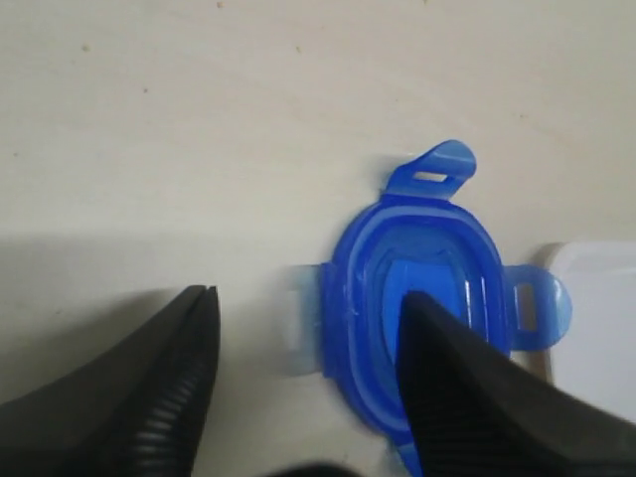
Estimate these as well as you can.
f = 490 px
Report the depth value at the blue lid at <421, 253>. 18.5 cm
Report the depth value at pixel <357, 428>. 15.9 cm
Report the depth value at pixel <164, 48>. 14.8 cm
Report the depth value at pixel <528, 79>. 24.8 cm
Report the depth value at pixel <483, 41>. 23.4 cm
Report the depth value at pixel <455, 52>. 22.1 cm
